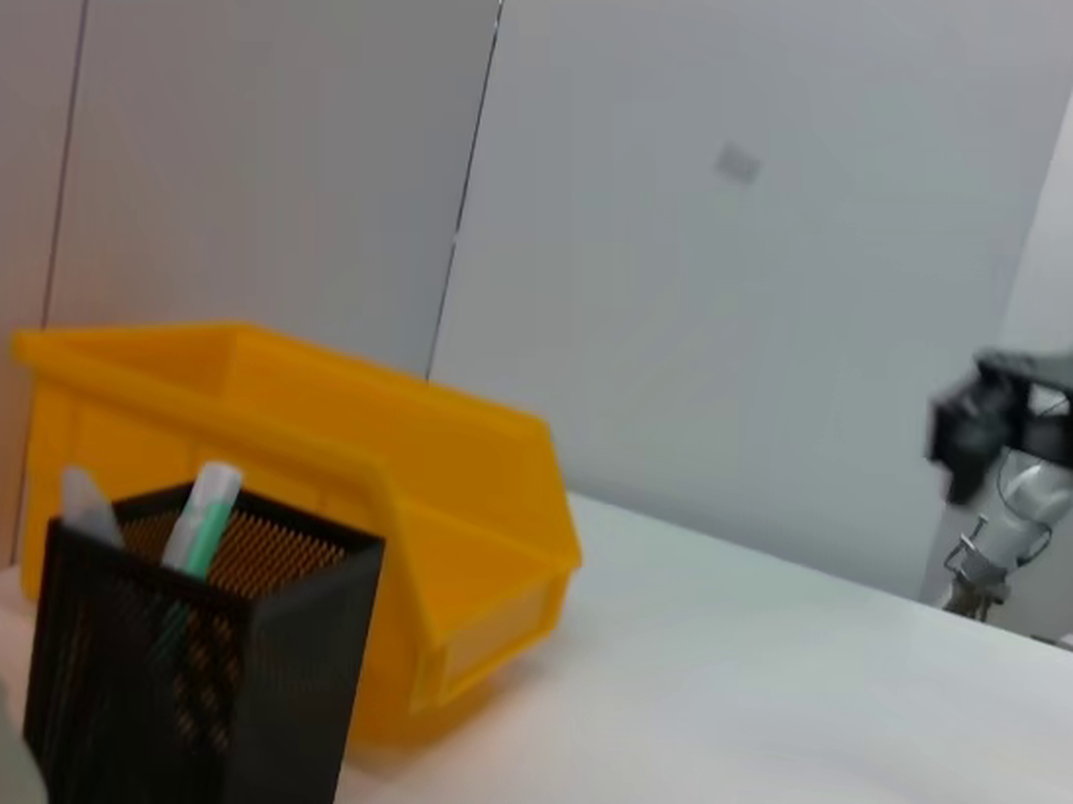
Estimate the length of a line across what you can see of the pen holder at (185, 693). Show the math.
Physical size ≈ 9.7 cm
Opposite edges: (31, 670), (351, 712)
Size in pixels = √((351 - 31)² + (712 - 670)²) = 323 px
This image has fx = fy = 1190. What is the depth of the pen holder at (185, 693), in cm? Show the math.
Depth = focal length · physical size / size in pixels = 1190 · 9.7 / 323 = 35.7 cm
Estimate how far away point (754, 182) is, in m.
0.85
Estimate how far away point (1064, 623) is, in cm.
235.4
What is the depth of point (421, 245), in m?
0.86
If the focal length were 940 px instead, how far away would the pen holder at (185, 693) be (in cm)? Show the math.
Depth = focal length · physical size / size in pixels = 940 · 9.7 / 323 = 28.2 cm
